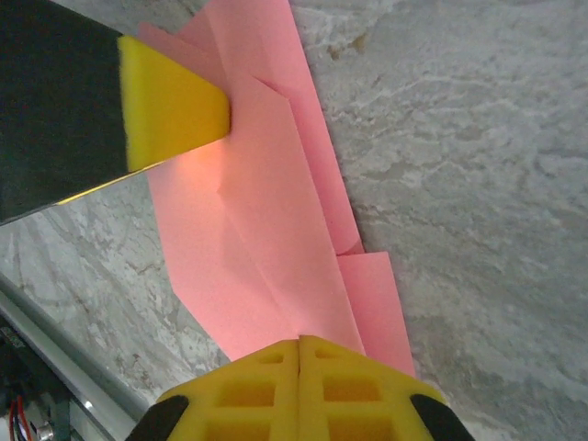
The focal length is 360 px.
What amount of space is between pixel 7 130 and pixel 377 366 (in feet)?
0.334

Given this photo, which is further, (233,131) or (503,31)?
(233,131)

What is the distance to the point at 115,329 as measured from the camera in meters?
0.199

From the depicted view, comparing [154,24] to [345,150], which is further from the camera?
[154,24]

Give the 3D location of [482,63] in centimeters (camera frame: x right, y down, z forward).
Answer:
(4.1, -3.4, 7.8)

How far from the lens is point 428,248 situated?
0.090m

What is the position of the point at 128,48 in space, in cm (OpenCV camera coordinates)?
(-4.3, -4.5, 9.2)

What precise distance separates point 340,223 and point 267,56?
5.6 centimetres

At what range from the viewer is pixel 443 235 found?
3.44 inches

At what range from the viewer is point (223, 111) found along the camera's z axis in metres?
0.120

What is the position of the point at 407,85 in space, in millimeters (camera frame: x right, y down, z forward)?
(28, -33, 88)

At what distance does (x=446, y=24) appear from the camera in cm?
8.1

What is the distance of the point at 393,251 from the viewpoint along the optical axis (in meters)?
0.096

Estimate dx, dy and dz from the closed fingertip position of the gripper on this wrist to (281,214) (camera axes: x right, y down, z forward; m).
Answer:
(-0.005, -0.037, 0.023)

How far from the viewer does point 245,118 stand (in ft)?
0.390

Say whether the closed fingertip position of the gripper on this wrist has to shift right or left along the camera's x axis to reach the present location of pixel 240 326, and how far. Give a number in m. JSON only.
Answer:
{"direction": "left", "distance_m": 0.022}

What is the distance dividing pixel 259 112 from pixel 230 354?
0.092 m

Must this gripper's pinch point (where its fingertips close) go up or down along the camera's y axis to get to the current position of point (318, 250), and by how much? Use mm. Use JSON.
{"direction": "up", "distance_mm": 27}

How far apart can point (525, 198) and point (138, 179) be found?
0.152 m

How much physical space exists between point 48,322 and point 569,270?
12.57 inches

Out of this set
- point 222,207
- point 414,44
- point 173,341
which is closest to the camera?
point 414,44

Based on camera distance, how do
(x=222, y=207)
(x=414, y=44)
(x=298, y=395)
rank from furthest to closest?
(x=222, y=207) → (x=414, y=44) → (x=298, y=395)

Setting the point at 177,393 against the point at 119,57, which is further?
the point at 119,57

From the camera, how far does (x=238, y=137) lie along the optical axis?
0.122 meters

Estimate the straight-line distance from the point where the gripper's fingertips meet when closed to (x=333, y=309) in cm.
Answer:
1.9

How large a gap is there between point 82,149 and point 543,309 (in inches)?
4.58

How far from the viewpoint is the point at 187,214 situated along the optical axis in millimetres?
145
